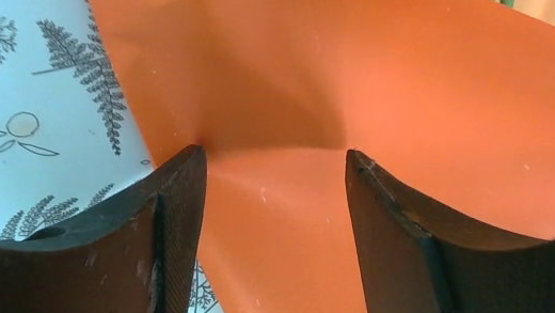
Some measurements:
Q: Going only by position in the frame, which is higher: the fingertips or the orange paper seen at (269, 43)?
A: The orange paper seen at (269, 43).
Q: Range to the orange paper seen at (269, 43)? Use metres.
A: Roughly 0.151 meters.
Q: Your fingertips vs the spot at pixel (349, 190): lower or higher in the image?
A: Higher.
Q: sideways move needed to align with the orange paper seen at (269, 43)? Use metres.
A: 0.002 meters to the left.
